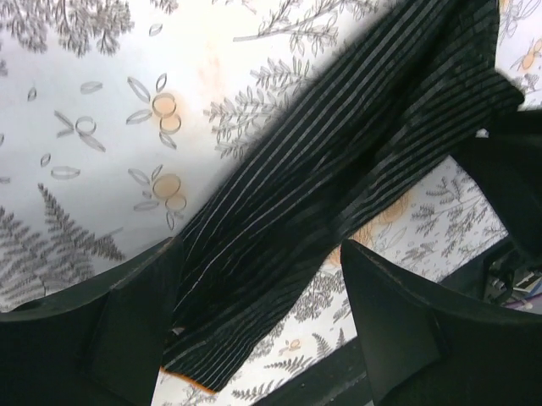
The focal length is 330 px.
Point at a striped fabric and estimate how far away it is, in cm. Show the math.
Position in the image: (412, 90)
Opposite edges: (174, 322), (498, 16)
Span in the image = √((498 − 174)² + (322 − 16)²) = 446 px
Physical span ≈ 25.2 cm
Depth = focal length × physical span ÷ span in the image = 330 × 25.2 ÷ 446 = 18.6 cm
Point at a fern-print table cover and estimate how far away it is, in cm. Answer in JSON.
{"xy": [136, 101], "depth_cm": 13.3}
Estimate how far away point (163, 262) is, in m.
0.123
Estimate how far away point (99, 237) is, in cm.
15.0
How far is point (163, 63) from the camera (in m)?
0.132
